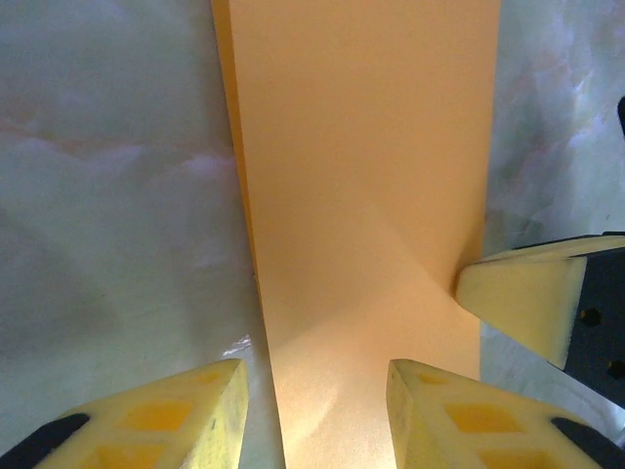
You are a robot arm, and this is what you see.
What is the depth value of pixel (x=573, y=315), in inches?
4.6 in or so.
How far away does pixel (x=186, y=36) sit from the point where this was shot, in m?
Roughly 0.081 m from the viewpoint.
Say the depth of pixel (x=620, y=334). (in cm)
I'd estimate 11.5 cm.
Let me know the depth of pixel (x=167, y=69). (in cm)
It's about 8.0 cm away.
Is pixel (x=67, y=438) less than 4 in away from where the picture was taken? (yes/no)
yes
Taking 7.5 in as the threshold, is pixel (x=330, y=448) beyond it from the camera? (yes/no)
no
